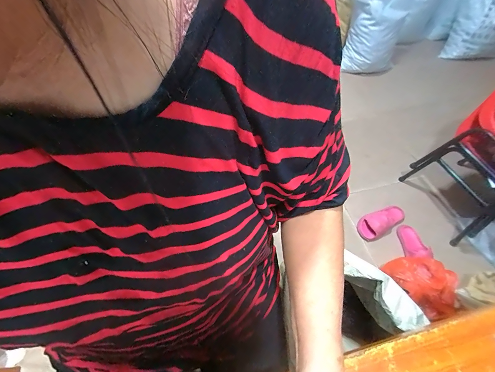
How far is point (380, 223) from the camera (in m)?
0.97
